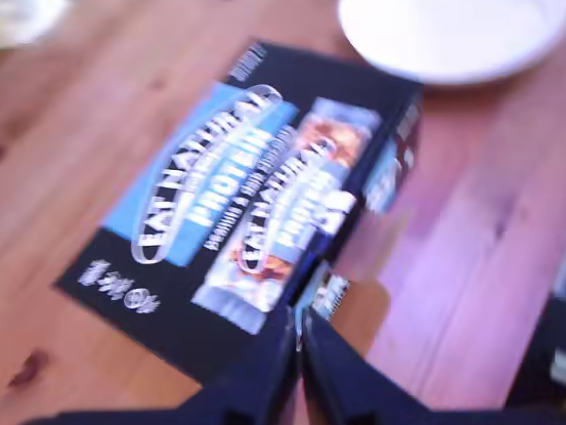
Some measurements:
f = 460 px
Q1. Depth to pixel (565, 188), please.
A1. 350 millimeters.

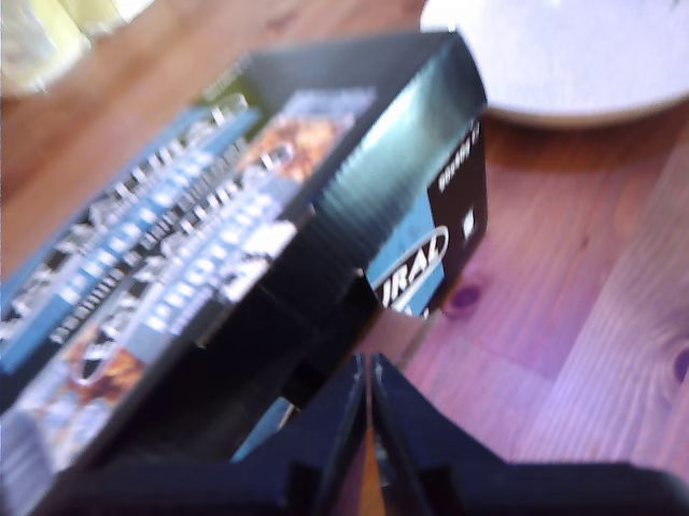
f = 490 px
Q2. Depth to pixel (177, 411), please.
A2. 125 millimeters.

